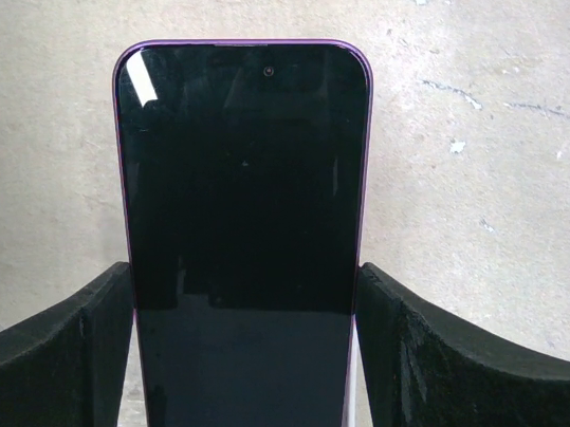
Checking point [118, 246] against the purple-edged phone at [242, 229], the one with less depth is the purple-edged phone at [242, 229].
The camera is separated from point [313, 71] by 12.2 centimetres.
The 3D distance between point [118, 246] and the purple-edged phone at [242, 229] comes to 8.8 centimetres.
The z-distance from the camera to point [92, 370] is 10.0 centimetres.
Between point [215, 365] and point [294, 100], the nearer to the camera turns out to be point [294, 100].
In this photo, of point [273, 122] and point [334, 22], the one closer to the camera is point [273, 122].
